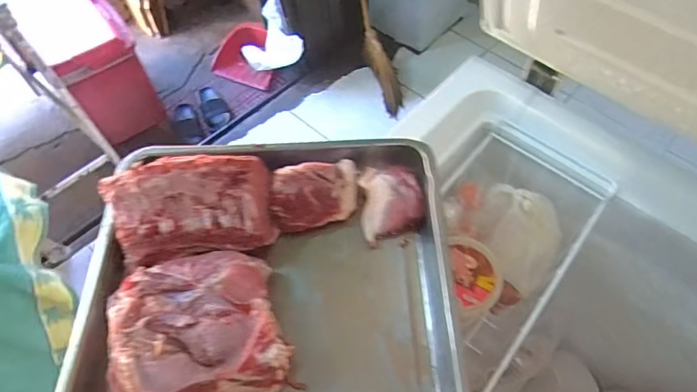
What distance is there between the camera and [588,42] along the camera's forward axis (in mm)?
501

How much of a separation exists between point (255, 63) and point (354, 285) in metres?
1.513

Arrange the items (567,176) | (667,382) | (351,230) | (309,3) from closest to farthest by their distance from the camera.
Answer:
(351,230) < (567,176) < (667,382) < (309,3)

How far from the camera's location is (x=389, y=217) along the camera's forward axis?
0.563 metres

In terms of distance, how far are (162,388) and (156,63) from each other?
72.28 inches

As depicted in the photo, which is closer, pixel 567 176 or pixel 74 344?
pixel 74 344

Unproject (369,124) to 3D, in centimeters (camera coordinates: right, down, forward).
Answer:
(7.8, -25.6, 165.6)

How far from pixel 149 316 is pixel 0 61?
180.6 centimetres

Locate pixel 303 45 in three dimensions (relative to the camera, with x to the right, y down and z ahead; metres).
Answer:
(-0.159, -0.544, 1.682)

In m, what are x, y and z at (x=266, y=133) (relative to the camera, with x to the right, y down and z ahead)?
(-0.281, -0.219, 1.636)

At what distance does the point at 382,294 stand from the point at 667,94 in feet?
1.294

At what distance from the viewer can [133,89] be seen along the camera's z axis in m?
1.657

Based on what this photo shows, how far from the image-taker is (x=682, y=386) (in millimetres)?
782

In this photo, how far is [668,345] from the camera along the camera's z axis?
0.750 meters

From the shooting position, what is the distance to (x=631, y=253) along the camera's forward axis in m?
0.664

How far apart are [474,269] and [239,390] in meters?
0.336

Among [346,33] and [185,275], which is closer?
[185,275]

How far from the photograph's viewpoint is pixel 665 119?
0.520 m

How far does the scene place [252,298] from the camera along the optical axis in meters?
0.482

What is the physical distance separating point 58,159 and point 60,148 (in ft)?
0.186

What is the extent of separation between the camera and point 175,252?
1.779ft

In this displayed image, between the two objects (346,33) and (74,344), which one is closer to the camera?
(74,344)

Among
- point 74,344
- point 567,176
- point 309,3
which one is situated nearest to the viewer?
point 74,344
